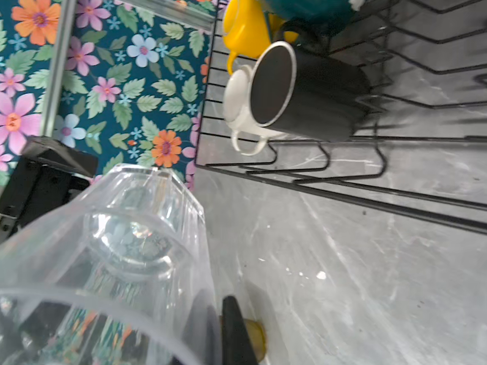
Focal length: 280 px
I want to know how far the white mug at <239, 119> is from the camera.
0.369 m
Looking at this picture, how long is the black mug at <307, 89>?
0.118 m
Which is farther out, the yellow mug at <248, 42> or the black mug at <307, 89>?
the yellow mug
